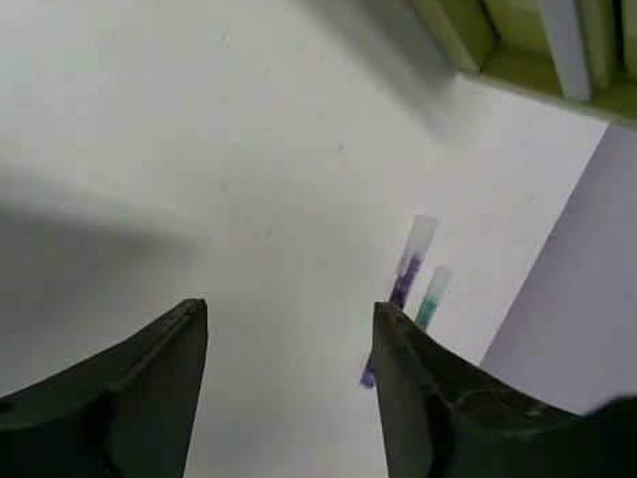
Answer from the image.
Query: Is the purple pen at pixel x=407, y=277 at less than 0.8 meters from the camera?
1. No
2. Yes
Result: 2. Yes
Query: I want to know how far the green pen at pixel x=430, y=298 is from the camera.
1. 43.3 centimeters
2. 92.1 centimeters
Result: 1. 43.3 centimeters
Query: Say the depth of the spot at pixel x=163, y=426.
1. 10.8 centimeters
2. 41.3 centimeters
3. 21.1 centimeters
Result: 1. 10.8 centimeters
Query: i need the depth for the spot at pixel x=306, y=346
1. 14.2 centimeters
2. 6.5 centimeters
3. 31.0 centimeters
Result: 3. 31.0 centimeters
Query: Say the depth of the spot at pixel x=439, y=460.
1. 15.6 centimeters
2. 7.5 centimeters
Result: 2. 7.5 centimeters
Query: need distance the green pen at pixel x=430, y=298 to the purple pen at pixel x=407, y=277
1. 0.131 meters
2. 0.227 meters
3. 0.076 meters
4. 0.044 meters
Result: 3. 0.076 meters
